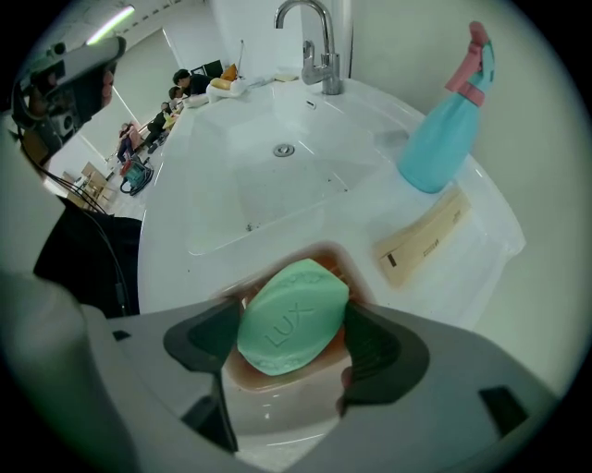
Q1. In three-dimensional space, how far apart are the brownish soap dish seen at (x=318, y=253) and the long beige box seen at (x=423, y=241)? A rough figure will do.
A1. About 11cm

Q2. depth check: the spot at (x=237, y=332) vs the long beige box seen at (x=423, y=241), which is farther
A2. The long beige box seen at (x=423, y=241)

Q3. In terms of depth, which comes first from the camera: the spot at (x=191, y=227) or the brownish soap dish seen at (x=318, y=253)?
A3. The brownish soap dish seen at (x=318, y=253)

Q4. depth of the spot at (x=203, y=270)
A rough figure will do.
A4. About 14cm

